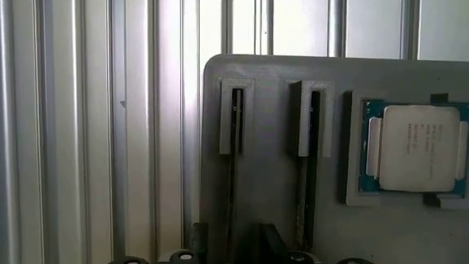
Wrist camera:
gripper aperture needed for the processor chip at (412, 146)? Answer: 3.8 cm.
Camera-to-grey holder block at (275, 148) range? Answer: 16.9 cm.
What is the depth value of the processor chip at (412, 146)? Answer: 15.4 cm.
